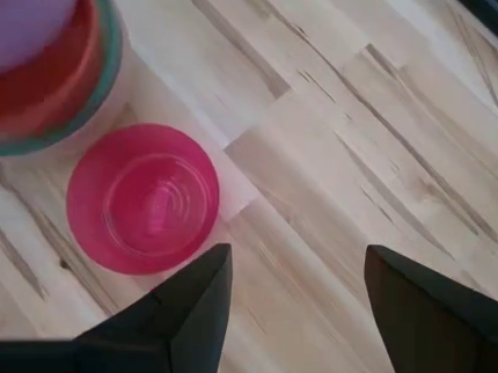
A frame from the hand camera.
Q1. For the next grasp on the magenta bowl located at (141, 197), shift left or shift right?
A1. Confirmed: left.

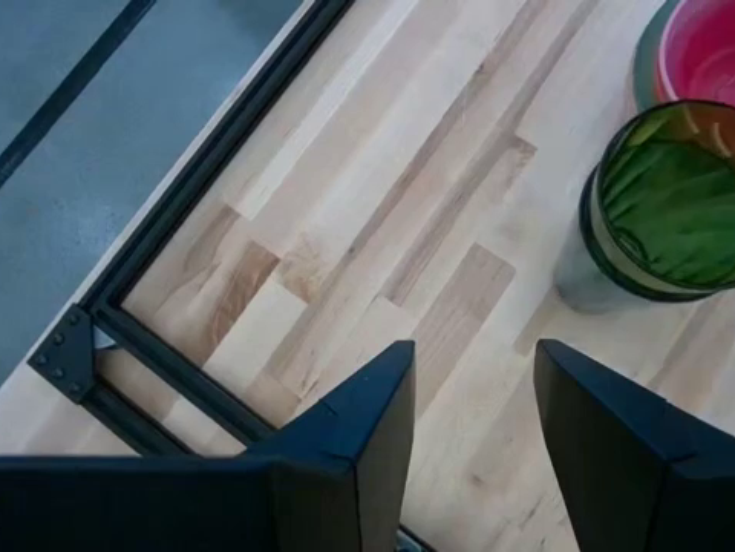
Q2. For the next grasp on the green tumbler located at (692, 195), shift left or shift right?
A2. Confirmed: right.

